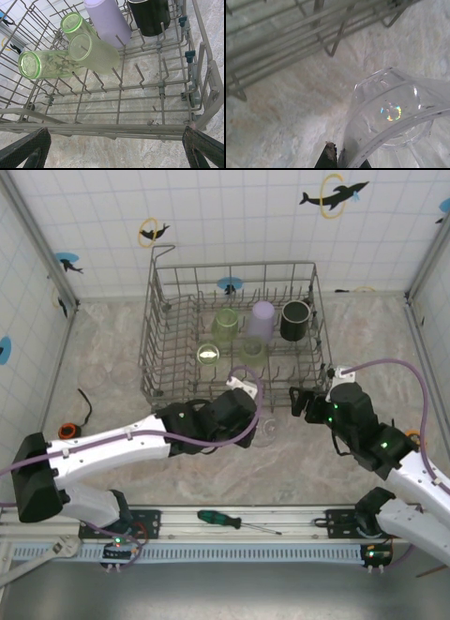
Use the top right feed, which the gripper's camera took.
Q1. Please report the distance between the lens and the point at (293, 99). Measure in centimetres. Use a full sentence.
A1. In this image, the depth of the point at (293, 99) is roughly 26.4 centimetres.

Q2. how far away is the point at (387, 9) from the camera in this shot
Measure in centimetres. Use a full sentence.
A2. The z-distance from the camera to the point at (387, 9) is 31.8 centimetres.

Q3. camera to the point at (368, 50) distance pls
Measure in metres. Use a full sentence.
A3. From the viewpoint of this photo, the point at (368, 50) is 0.298 metres away.

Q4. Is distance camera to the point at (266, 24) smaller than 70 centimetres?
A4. Yes

